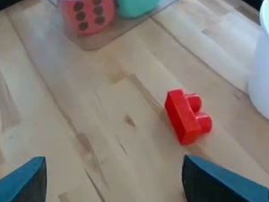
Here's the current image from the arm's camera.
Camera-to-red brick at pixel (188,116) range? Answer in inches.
About 13.2 inches.
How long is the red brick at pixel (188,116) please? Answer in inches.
About 2.6 inches.
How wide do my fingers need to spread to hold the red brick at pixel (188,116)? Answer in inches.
About 1.8 inches.
